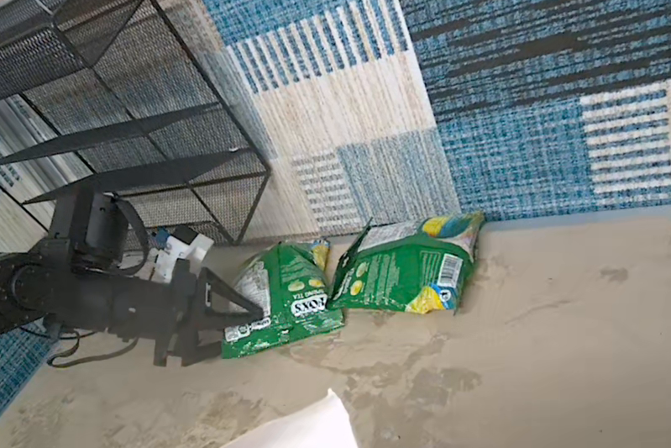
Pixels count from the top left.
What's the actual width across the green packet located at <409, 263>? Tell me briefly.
The green packet located at <409, 263> has a width of 0.097 metres.
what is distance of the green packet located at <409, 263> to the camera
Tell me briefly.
From the lens, the green packet located at <409, 263> is about 0.579 metres away.
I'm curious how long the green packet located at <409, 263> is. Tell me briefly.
At full length, the green packet located at <409, 263> measures close to 0.148 metres.
